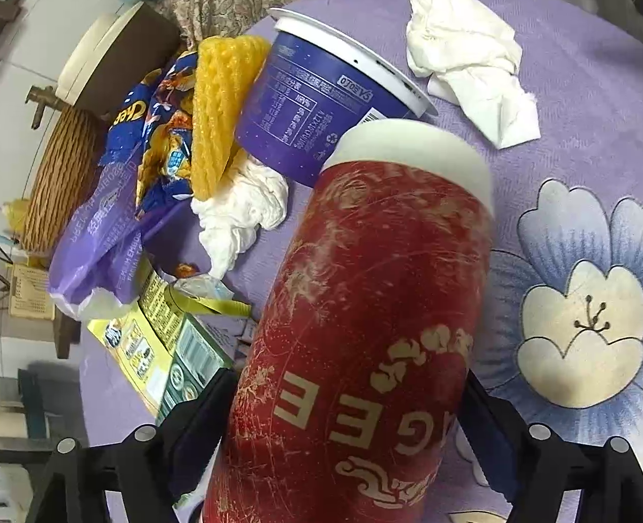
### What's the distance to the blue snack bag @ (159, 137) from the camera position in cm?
15.4 cm

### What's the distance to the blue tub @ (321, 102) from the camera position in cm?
10.5 cm

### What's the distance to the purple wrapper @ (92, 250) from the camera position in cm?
14.8 cm

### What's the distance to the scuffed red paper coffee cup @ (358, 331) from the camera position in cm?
6.9 cm

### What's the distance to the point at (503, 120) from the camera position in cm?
11.1 cm

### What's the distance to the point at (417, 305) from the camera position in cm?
7.0 cm

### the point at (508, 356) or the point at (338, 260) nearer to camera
the point at (338, 260)

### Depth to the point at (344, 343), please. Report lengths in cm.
6.9 cm

